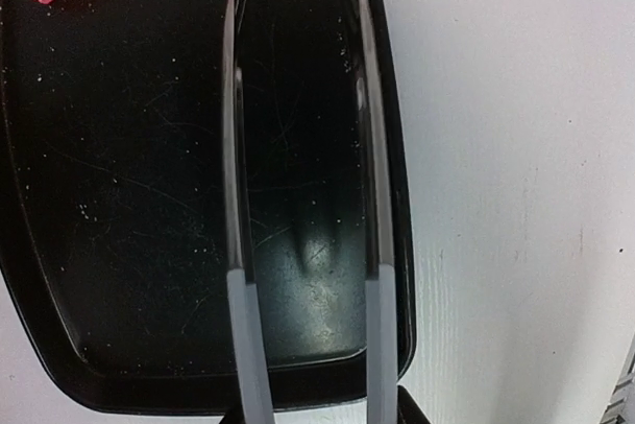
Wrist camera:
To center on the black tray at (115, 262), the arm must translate left.
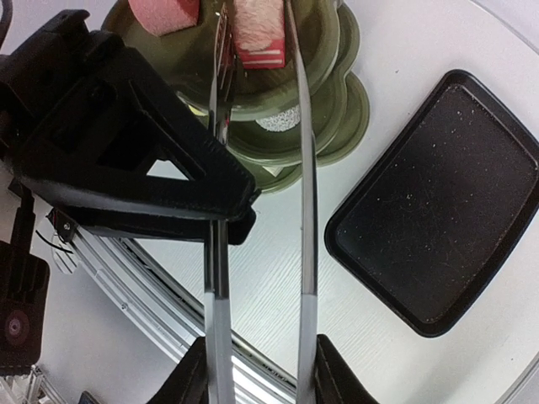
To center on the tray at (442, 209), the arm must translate right.
